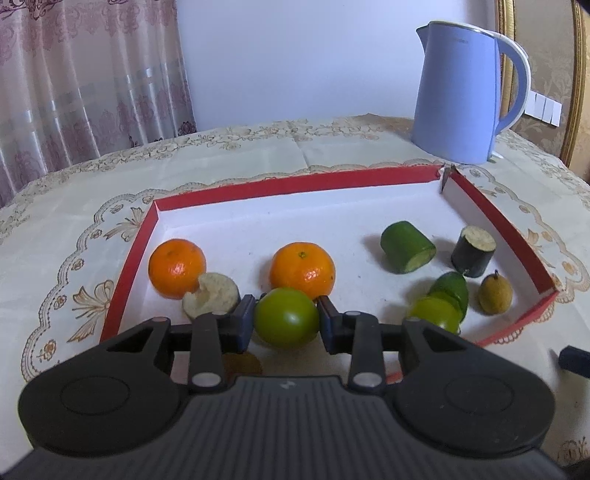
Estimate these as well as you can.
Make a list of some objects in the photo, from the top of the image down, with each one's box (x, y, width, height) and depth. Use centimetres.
1. blue electric kettle: [412, 21, 119, 143], 33.8 cm
2. white red-rimmed box: [101, 165, 457, 213], 24.8 cm
3. green cucumber piece: [380, 221, 56, 53], 18.3 cm
4. green cucumber piece: [428, 271, 41, 50], 15.2 cm
5. pale bitten fruit piece: [182, 272, 58, 48], 15.1 cm
6. brown round fruit: [223, 352, 40, 31], 12.6 cm

